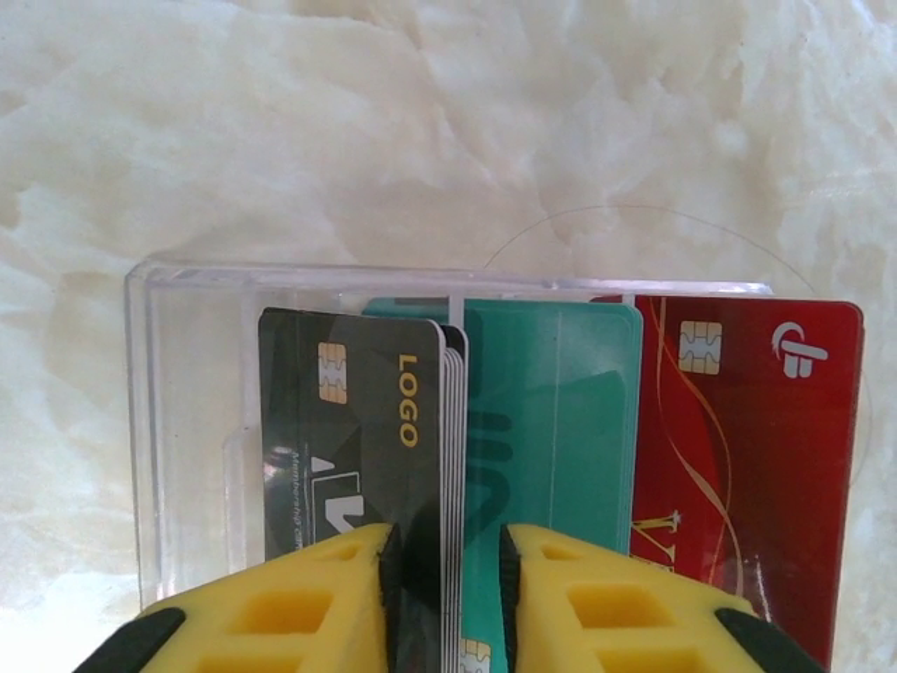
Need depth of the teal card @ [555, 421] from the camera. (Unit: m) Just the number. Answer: 0.095
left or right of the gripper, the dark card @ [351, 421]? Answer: left
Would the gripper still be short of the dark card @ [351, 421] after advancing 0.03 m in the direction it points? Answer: No
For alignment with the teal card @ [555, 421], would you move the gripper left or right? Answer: right
